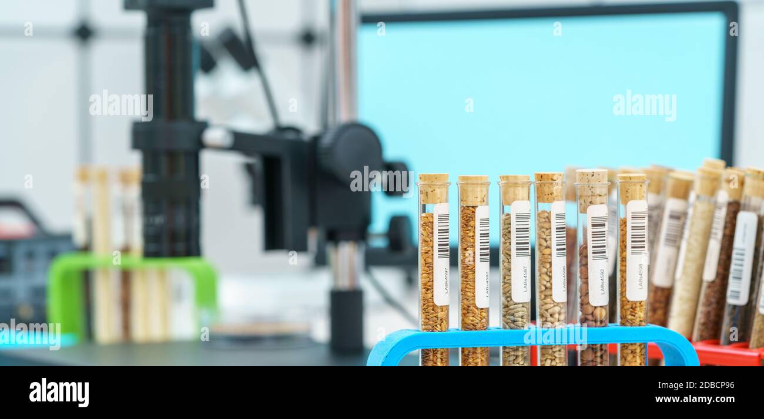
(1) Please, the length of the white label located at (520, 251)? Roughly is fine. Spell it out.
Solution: six centimetres
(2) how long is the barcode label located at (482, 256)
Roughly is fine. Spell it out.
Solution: six centimetres
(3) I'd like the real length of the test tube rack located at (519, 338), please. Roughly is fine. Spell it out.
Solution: seventeen centimetres
